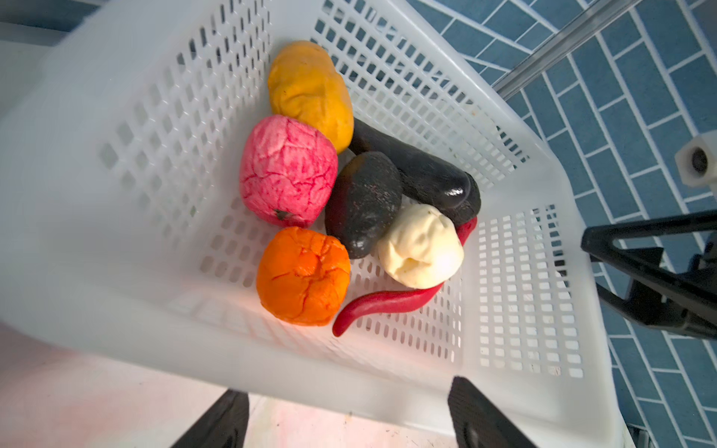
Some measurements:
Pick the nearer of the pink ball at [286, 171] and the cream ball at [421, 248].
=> The pink ball is in front.
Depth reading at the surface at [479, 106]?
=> 9.3 in.
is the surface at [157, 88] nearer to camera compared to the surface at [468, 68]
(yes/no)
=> Yes
